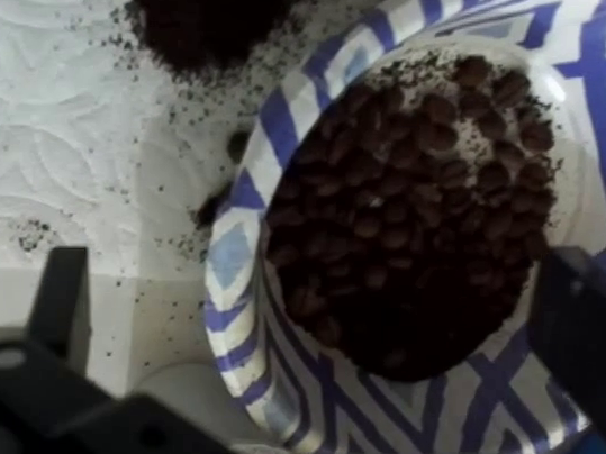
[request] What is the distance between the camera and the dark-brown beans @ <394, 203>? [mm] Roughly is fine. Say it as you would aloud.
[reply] Two hundred thirty-nine millimetres.
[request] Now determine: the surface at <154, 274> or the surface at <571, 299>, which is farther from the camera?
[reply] The surface at <154, 274>.
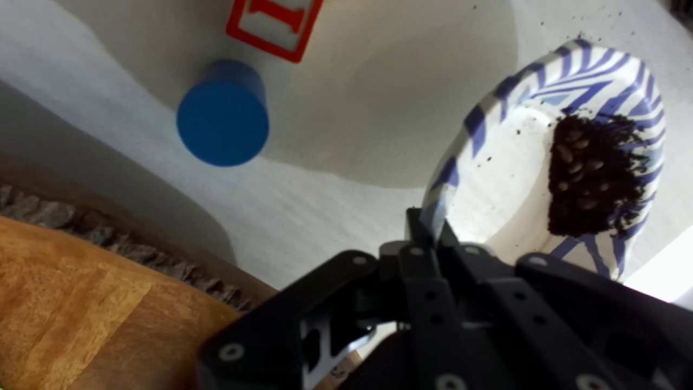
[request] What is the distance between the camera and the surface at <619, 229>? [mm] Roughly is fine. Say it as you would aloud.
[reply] One hundred ninety-five millimetres.
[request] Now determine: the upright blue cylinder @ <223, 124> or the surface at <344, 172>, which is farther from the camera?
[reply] The surface at <344, 172>.
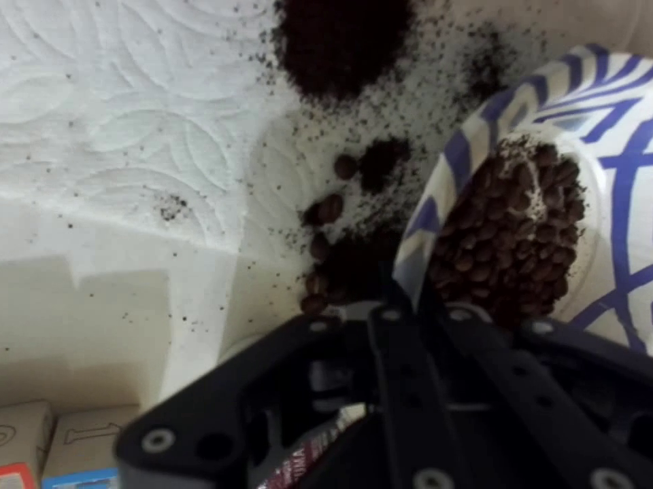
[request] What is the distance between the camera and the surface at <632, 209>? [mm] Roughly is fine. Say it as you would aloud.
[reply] One hundred eighty-five millimetres.
